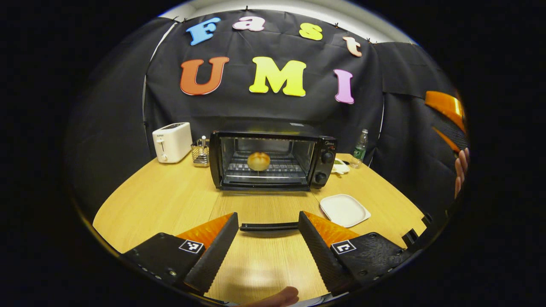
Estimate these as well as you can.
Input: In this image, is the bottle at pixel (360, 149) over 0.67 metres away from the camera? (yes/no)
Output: no
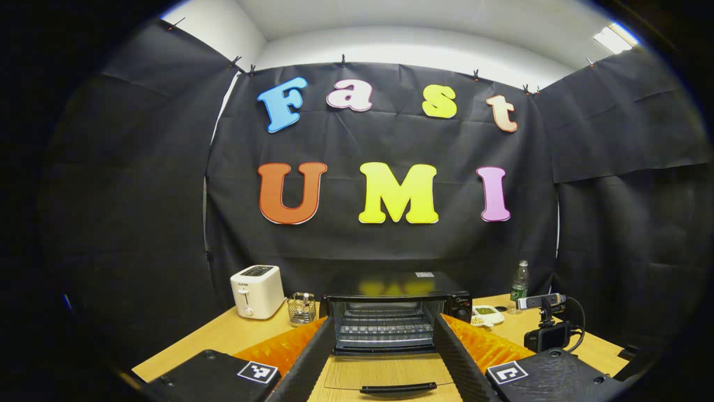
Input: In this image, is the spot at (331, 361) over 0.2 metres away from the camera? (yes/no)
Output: yes
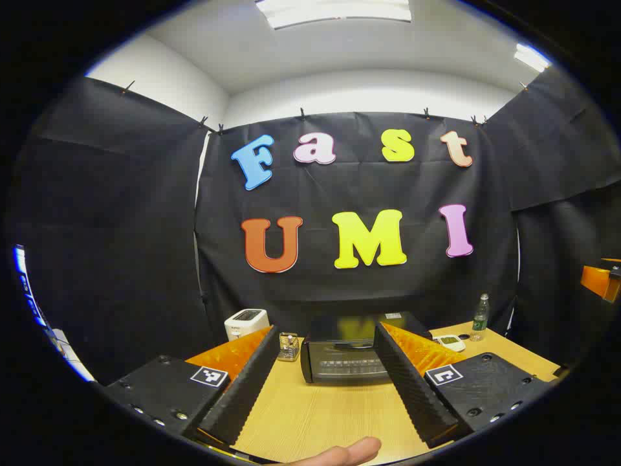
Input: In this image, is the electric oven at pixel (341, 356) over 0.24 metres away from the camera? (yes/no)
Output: yes
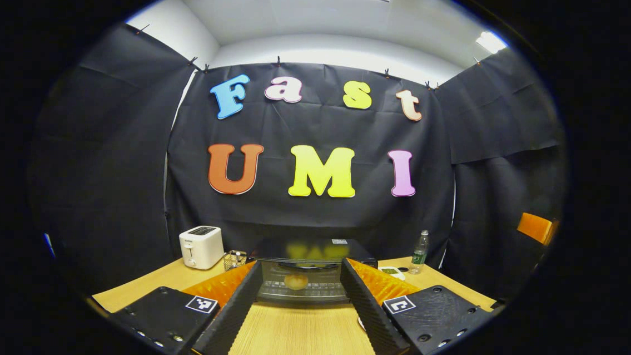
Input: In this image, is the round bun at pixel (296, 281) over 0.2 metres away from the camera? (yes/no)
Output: yes
